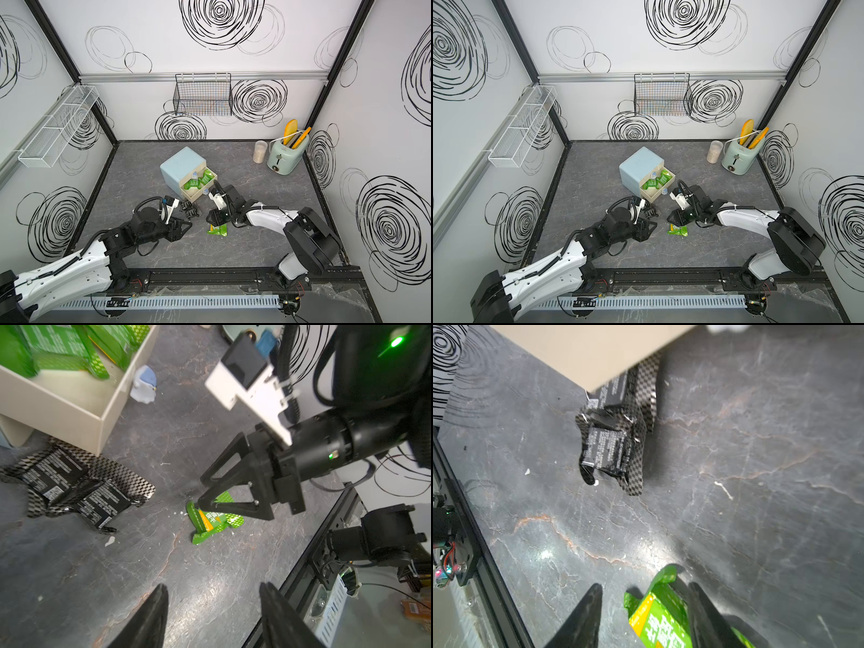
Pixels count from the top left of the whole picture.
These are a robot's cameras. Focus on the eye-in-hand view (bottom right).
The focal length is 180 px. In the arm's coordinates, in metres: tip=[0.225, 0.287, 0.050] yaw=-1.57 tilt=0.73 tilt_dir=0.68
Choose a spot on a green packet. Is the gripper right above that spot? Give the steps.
Green packet: at (661, 615)
Spot straight below the gripper: (674, 564)
Offset right in the image: about -0.004 m
Offset up in the image: about -0.026 m
Image right, in the arm's axes = (cos(yaw), sin(yaw)) = (cos(-1.57), sin(-1.57)) = (0.001, -1.000)
Image up, in the arm's axes = (-sin(yaw), cos(yaw)) = (1.000, 0.001)
Move = offset right * image right + offset up * image up = -0.004 * (0.001, -1.000) + (-0.026) * (1.000, 0.001) = (-0.026, 0.004) m
Goal = tip + move = (0.225, 0.287) + (-0.026, 0.004) = (0.199, 0.291) m
Length of the move = sqrt((-0.026)^2 + 0.004^2) = 0.026 m
Lined up (within 0.02 m)? 0.026 >= 0.02, so no
